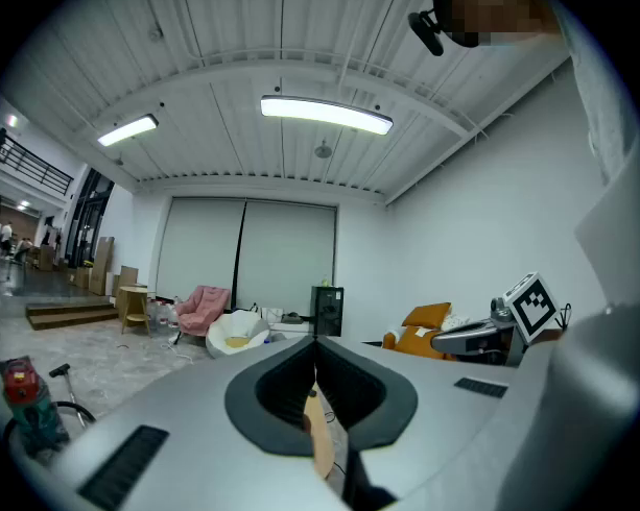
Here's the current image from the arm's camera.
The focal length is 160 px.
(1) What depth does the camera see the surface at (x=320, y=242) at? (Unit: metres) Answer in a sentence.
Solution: It's about 2.89 metres away.
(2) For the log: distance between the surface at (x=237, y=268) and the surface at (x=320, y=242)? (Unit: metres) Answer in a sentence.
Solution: I'd say 1.56 metres.
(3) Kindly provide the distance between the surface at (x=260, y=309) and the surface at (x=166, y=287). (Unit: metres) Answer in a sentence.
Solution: The distance is about 1.98 metres.
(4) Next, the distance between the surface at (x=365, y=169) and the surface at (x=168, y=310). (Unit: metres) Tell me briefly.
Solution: 3.98 metres or so.
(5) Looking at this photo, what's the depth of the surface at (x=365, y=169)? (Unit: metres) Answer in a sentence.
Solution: The surface at (x=365, y=169) sits about 2.36 metres away.
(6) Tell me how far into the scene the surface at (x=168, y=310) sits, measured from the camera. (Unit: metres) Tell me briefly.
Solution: Maybe 1.87 metres.
